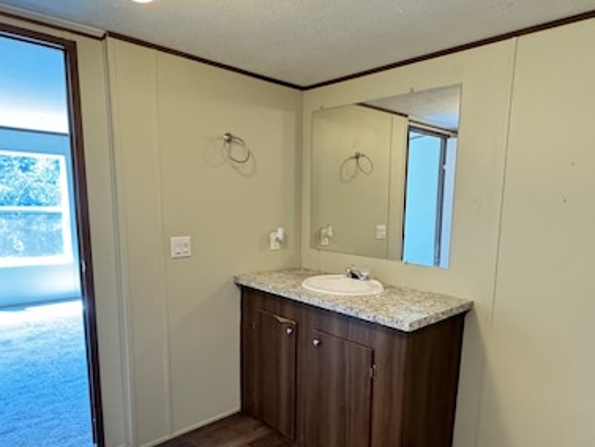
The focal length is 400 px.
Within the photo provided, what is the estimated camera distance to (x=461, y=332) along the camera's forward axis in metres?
2.01

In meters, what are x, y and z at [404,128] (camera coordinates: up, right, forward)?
(0.53, 0.64, 2.37)

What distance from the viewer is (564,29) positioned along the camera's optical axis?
1.73 metres

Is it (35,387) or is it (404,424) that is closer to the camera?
(404,424)

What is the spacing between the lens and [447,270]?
2.11 meters

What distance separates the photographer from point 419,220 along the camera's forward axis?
2.27 metres

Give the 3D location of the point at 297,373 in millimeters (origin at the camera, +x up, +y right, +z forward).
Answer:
(-882, 10, 2264)

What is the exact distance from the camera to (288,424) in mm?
2333

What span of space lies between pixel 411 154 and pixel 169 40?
1.41 metres

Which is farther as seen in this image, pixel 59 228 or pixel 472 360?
pixel 59 228

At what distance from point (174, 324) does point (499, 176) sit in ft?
6.47

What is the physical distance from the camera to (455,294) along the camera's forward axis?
2081 millimetres

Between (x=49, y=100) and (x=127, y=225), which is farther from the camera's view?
(x=49, y=100)

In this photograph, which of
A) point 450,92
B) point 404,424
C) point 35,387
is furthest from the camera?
point 35,387

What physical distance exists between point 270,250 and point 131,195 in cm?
99

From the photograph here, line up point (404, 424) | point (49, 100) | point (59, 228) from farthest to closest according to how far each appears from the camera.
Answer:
point (59, 228) → point (49, 100) → point (404, 424)

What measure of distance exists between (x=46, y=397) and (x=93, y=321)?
129 cm

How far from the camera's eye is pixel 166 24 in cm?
205

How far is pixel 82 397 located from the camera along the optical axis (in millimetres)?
2952

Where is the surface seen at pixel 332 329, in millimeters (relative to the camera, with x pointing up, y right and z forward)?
(-560, 190, 2035)

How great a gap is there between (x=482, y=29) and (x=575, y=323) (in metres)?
1.39

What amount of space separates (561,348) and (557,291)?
0.26 metres

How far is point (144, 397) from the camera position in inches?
91.0
